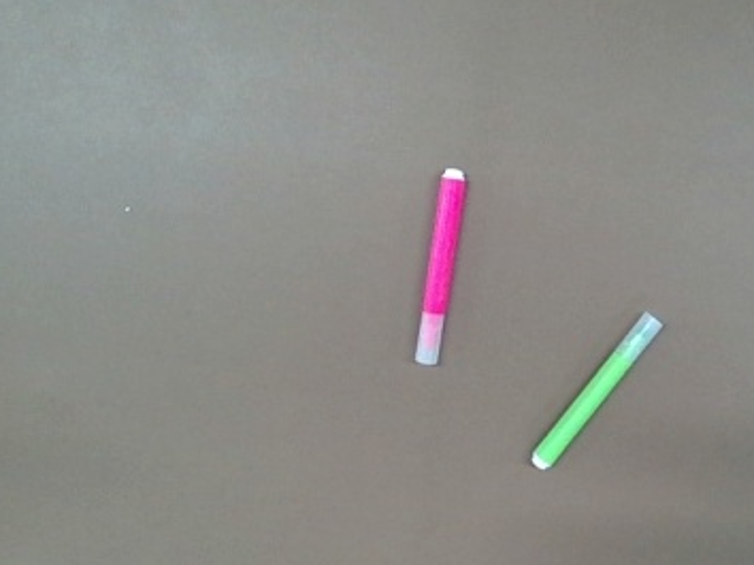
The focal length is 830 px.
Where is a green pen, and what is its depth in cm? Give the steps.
Location: (625, 357)
Endpoints: (536, 466), (654, 318)
Span in the image = sqrt((654 - 536)**2 + (466 - 318)**2) = 189 px
Physical span ~ 13.3 cm
Distance from the camera = focal length * physical span / span in the image = 830 * 13.3 / 189 = 58.4 cm
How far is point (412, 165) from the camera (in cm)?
55.4
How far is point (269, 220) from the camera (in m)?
0.561
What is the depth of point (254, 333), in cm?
57.5
